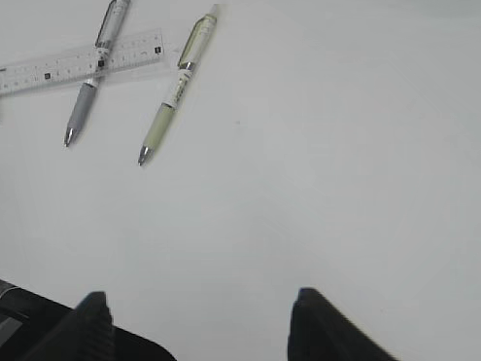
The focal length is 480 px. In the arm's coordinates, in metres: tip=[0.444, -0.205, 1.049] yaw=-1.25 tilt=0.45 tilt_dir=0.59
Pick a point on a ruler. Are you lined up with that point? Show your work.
Ruler: at (137, 51)
Where the gripper would land: (233, 235)
Offset right in the image ≈ -0.083 m
Offset up in the image ≈ 0.156 m
Image right, in the arm's axes = (cos(yaw), sin(yaw)) = (cos(-1.25), sin(-1.25)) = (0.315, -0.949)
Image up, in the arm's axes = (-sin(yaw), cos(yaw)) = (0.949, 0.315)
Move = offset right × image right + offset up × image up = -0.083 × (0.315, -0.949) + 0.156 × (0.949, 0.315) = (0.122, 0.128) m
New position = tip + move = (0.444, -0.205) + (0.122, 0.128) = (0.566, -0.077) m
Distance to move = √(0.122² + 0.128²) = 0.177 m
Lined up (within 0.02 m)? 0.177 ≥ 0.02, so no
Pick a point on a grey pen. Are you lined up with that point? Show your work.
Grey pen: at (116, 13)
Where the gripper would land: (233, 235)
Offset right in the image ≈ -0.099 m
Offset up in the image ≈ 0.187 m
Image right, in the arm's axes = (cos(yaw), sin(yaw)) = (cos(-1.25), sin(-1.25)) = (0.315, -0.949)
Image up, in the arm's axes = (-sin(yaw), cos(yaw)) = (0.949, 0.315)
Move = offset right × image right + offset up × image up = -0.099 × (0.315, -0.949) + 0.187 × (0.949, 0.315) = (0.146, 0.153) m
New position = tip + move = (0.444, -0.205) + (0.146, 0.153) = (0.590, -0.052) m
Distance to move = √(0.146² + 0.153²) = 0.211 m
Lined up (within 0.02 m)? 0.211 ≥ 0.02, so no
